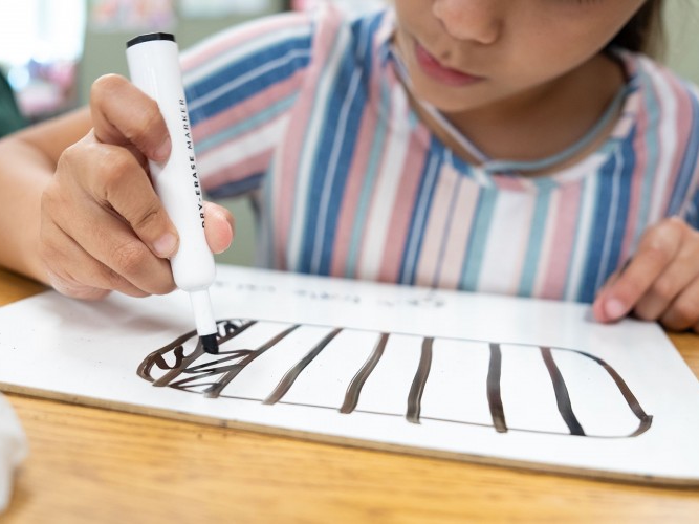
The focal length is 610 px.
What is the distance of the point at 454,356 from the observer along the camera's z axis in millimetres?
286

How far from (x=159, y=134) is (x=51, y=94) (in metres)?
1.25

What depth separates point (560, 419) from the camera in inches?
9.0

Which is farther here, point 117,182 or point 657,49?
point 657,49

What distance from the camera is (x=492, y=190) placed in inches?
19.2

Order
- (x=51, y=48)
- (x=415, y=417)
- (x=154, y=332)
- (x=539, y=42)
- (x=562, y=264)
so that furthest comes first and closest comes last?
(x=51, y=48) > (x=562, y=264) > (x=539, y=42) > (x=154, y=332) > (x=415, y=417)

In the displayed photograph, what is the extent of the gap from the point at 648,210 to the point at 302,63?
0.31m

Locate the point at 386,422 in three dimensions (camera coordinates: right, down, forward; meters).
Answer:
(0.01, 0.06, 0.21)

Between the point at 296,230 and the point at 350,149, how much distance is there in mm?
81

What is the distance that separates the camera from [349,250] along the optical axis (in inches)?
19.6

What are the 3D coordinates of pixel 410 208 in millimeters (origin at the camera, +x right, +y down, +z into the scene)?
(49, -44, 492)

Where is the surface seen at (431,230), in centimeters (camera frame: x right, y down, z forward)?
(7, -3, 49)

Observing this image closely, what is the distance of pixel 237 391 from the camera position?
0.23 metres

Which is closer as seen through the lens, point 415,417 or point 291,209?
point 415,417

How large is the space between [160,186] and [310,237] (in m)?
0.26

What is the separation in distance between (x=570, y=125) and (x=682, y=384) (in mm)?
298

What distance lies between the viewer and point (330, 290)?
41 cm

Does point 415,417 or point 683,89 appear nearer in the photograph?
point 415,417

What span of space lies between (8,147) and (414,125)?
31 cm

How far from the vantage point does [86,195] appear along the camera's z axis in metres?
0.26

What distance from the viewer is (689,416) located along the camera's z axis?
0.24m

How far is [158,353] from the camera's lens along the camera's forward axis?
27 centimetres

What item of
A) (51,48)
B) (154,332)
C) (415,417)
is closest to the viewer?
(415,417)
